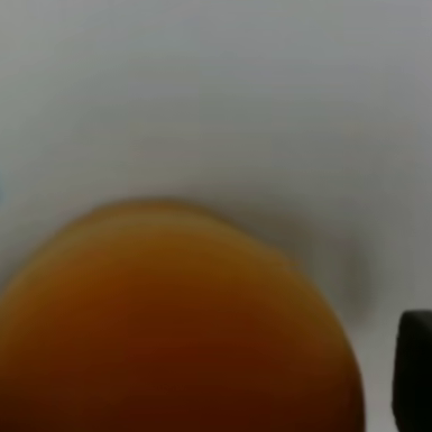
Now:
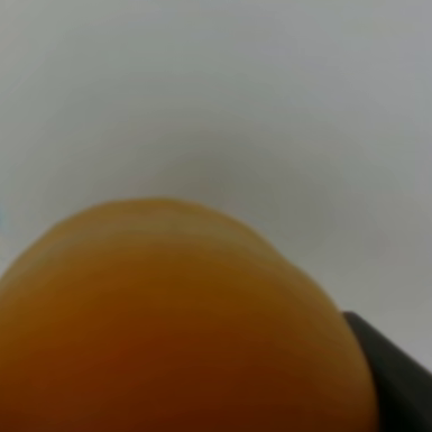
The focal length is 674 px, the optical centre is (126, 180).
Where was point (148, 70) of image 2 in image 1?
[191, 4]
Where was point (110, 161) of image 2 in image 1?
[140, 122]
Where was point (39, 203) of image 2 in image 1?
[51, 176]
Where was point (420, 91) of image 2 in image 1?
out of view
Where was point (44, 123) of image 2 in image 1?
[55, 75]
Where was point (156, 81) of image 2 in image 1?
[201, 19]
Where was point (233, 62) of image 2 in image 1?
out of view
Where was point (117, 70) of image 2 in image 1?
[150, 4]
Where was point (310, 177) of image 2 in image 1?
[394, 143]
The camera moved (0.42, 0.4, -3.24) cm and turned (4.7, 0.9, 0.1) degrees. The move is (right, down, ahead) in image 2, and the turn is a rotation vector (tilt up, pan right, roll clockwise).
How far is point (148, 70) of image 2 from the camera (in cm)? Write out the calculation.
Same point in image 1: (191, 4)
Lens distortion: small
Corrected for the turn = (191, 4) rotated by (-4.7, -0.9, -0.1) degrees = (179, 62)
Shift in x = 179 - 148 = 31 px
Pixels from centre = 179 - 126 = 53 px
Depth = (focal length × move right - pixels from centre × move ahead) / shift = (674 × 0.42 - 53 × (-3.24)) / 31 = (283.08 - (-171.72)) / 31 = 454.8 / 31 = 14.7 cm
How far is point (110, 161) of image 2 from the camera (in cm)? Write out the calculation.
Same point in image 1: (140, 122)
Lens distortion: small
Corrected for the turn = (140, 122) rotated by (-4.7, -0.9, -0.1) degrees = (129, 177)
Shift in x = 129 - 110 = 19 px
Pixels from centre = 129 - 126 = 3 px
Depth = (focal length × move right - pixels from centre × move ahead) / shift = (674 × 0.42 - 3 × (-3.24)) / 19 = (283.08 - (-9.72)) / 19 = 292.8 / 19 = 15.4 cm
